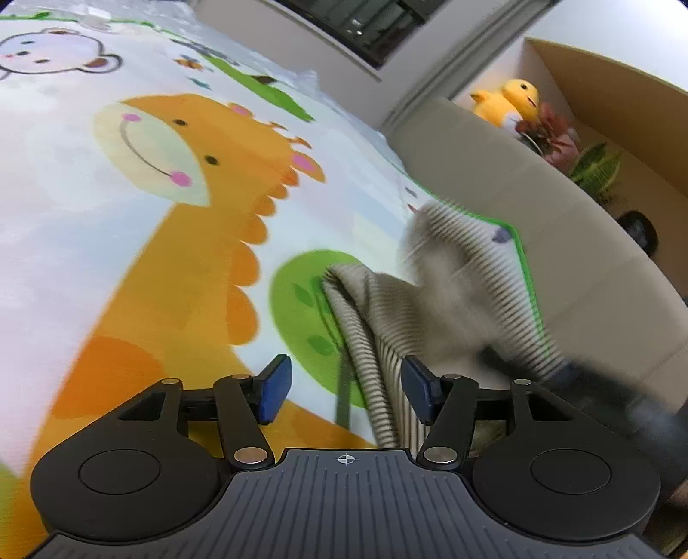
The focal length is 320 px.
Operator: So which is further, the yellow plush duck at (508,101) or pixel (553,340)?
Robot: the yellow plush duck at (508,101)
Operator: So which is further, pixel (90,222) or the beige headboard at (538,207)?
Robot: the beige headboard at (538,207)
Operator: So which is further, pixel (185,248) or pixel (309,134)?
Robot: pixel (309,134)
